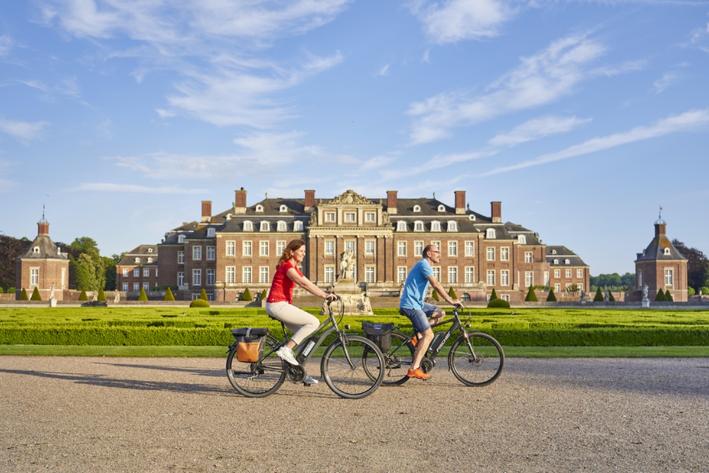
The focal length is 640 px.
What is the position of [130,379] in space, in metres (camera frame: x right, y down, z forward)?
(-3.09, 1.97, 8.76)

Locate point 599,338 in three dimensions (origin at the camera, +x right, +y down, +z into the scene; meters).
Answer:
(5.62, 2.33, 14.58)

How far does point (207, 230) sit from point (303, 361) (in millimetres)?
56215

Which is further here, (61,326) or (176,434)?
(61,326)

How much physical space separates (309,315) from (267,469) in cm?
300

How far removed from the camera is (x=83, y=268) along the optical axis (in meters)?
76.1

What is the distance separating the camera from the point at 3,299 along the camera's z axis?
1991 inches

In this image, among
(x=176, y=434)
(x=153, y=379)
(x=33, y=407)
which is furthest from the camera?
(x=153, y=379)

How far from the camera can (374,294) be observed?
5566cm

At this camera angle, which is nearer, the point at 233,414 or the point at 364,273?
the point at 233,414

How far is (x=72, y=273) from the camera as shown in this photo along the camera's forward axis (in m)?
77.6

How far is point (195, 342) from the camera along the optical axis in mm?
14406

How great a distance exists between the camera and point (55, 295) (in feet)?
180

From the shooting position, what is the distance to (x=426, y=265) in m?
7.72

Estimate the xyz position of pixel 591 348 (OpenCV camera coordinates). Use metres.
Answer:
(5.01, 2.37, 13.46)

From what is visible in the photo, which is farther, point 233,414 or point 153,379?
point 153,379

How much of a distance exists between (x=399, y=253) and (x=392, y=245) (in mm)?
1226

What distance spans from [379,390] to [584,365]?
4450mm

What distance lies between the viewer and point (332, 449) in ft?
16.4

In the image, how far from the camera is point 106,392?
25.1 ft

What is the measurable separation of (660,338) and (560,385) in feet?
26.1

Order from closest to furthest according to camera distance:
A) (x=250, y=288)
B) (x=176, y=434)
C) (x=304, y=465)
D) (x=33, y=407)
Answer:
(x=304, y=465) → (x=176, y=434) → (x=33, y=407) → (x=250, y=288)

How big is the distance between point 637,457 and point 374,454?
197 centimetres
